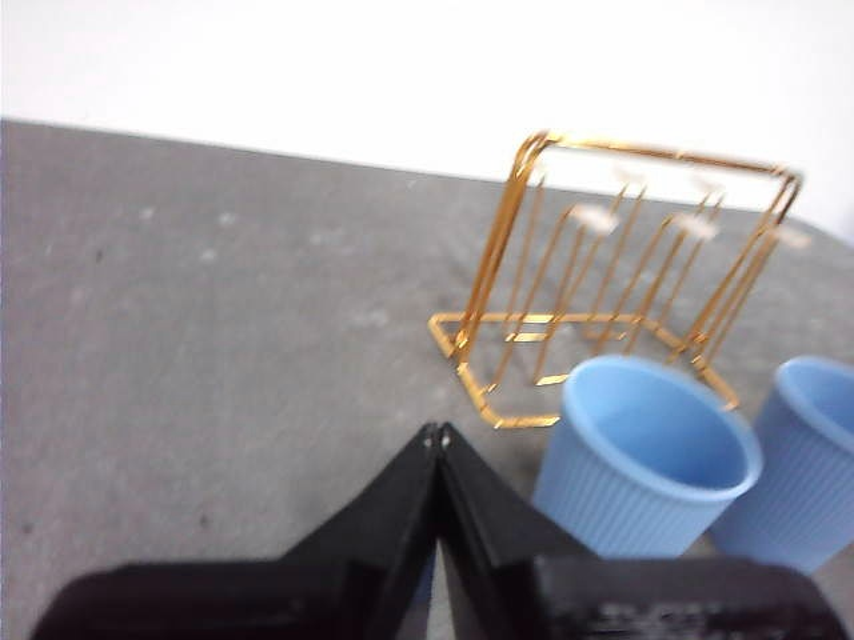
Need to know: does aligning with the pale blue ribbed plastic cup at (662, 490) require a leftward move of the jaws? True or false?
false
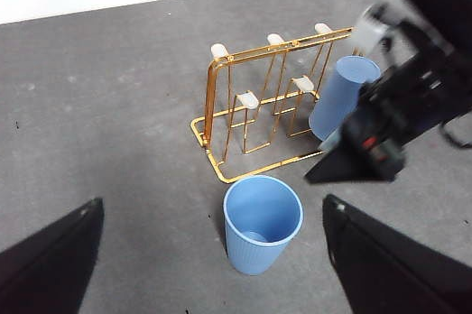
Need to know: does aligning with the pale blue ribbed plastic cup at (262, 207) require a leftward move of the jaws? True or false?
false
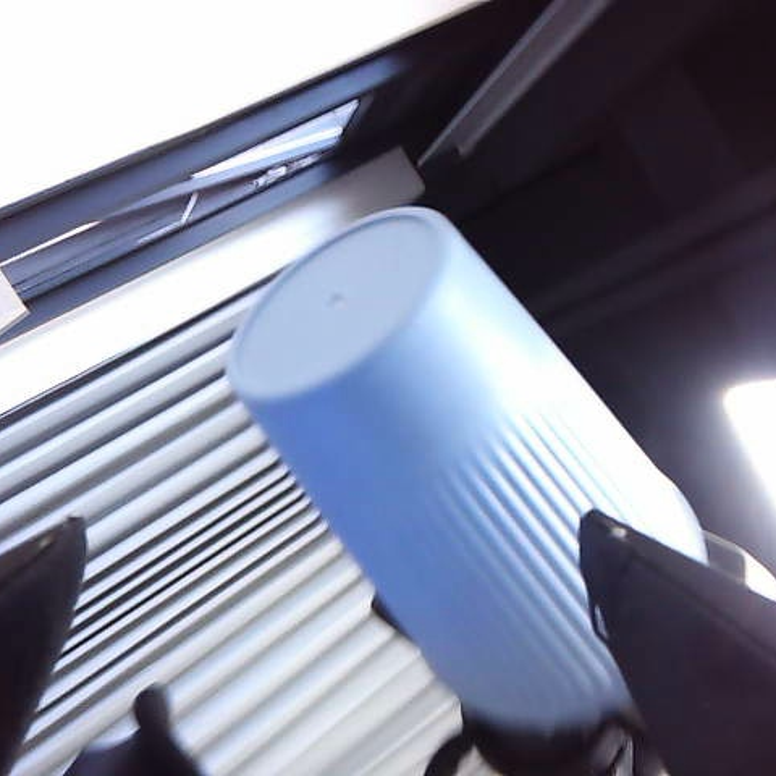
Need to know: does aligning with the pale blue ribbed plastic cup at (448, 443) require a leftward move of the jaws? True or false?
false
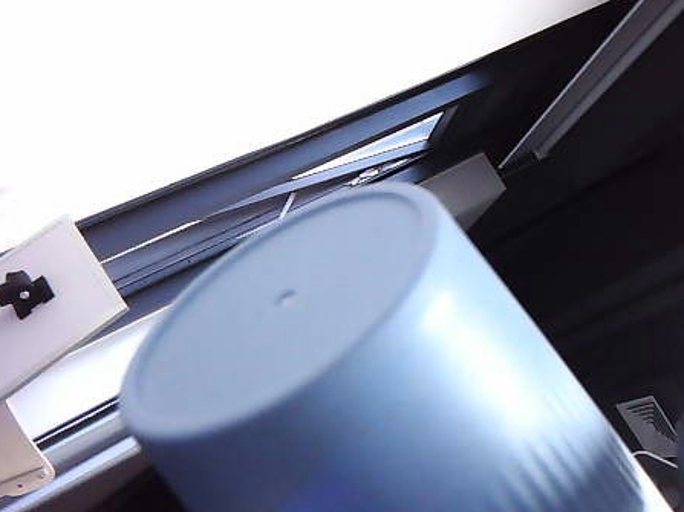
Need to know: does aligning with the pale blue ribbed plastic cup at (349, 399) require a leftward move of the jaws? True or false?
true
